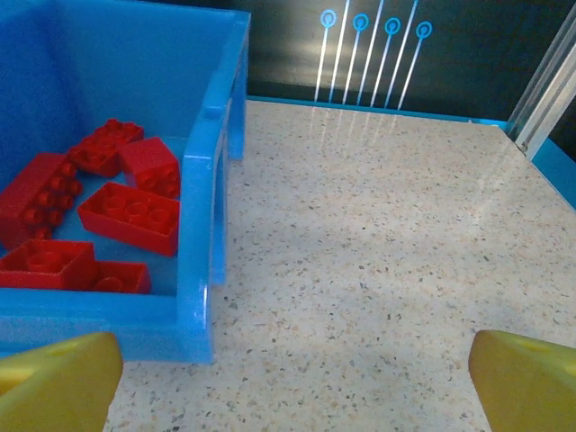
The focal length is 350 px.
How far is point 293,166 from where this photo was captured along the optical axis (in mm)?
324

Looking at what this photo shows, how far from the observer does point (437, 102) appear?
45.7 centimetres

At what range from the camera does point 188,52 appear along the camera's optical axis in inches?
10.75

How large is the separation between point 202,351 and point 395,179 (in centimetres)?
23.9

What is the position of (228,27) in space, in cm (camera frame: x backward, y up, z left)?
(-26.3, 14.4, 4.6)

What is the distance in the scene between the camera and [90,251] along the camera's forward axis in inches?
7.00

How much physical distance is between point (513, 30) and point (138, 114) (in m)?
0.421

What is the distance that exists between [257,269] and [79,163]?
158 mm

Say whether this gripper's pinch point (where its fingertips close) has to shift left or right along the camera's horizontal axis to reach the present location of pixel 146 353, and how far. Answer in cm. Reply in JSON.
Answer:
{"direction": "left", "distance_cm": 6.3}

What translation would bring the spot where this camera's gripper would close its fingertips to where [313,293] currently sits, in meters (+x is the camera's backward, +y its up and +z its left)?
(-0.129, -0.012, -0.014)

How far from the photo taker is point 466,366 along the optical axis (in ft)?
0.643

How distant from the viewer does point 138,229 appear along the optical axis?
0.696 feet

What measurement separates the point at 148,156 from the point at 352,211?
0.525 feet

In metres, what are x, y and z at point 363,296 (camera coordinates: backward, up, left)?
(-0.224, -0.049, -0.047)

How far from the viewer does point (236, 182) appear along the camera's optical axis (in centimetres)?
29.7

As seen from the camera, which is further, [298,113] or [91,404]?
[298,113]

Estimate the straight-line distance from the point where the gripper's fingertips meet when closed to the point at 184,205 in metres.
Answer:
0.064

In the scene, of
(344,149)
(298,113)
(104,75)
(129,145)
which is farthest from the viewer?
(298,113)

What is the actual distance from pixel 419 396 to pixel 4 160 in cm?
27.3

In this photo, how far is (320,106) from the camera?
44.4 centimetres

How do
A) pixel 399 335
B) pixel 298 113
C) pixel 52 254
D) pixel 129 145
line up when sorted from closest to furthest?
pixel 52 254, pixel 399 335, pixel 129 145, pixel 298 113

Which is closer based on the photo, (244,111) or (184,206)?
(184,206)

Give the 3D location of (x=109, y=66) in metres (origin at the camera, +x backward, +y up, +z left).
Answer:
(-0.279, 0.123, 0.144)

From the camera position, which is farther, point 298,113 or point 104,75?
point 298,113

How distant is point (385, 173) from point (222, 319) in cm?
20.8

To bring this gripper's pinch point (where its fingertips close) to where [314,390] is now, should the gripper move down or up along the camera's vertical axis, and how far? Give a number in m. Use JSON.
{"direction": "down", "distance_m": 0.052}

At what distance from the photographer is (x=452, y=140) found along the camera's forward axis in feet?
1.288
